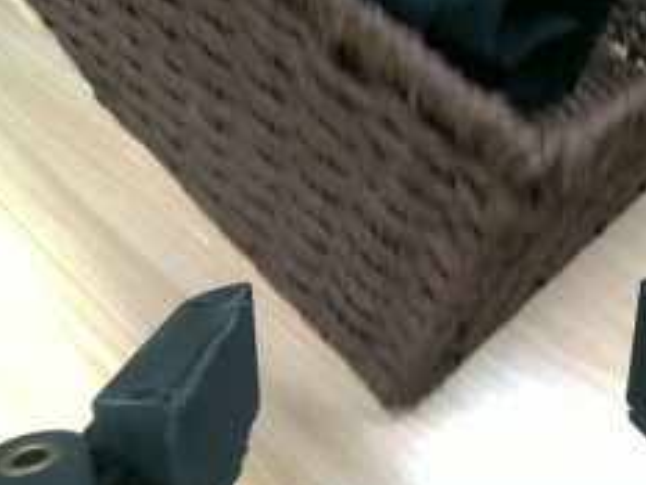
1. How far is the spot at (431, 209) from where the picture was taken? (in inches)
It's roughly 5.5 inches from the lens.
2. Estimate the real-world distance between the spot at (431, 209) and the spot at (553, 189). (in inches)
It's about 1.3 inches.
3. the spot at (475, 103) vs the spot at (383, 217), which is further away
I'd go with the spot at (383, 217).
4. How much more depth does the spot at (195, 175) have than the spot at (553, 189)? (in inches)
It's 4.9 inches farther away.
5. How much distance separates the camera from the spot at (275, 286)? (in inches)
I'd say 9.1 inches.
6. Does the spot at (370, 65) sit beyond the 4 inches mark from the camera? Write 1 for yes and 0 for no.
1
